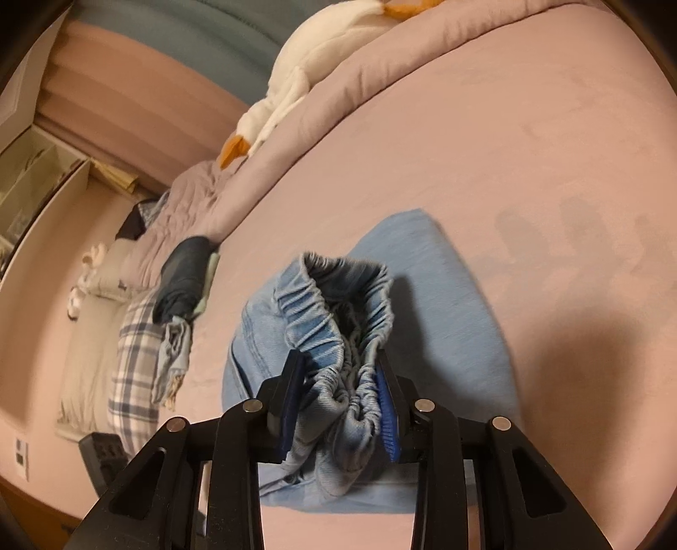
1. Give me the depth of the point at (327, 391). Report lengths in millimeters. Leave out the unit.
98
2. What's the depth of the point at (355, 148) in this frame, in millimeters? Leave out the unit.
350
3. How far into the scene is the point at (371, 195), counting from the camera, in millimeters? Leave out the unit.
271
4. what is distance between the point at (435, 369) and the point at (327, 391)
Report lengths in millimeters. Leave out the unit.
74
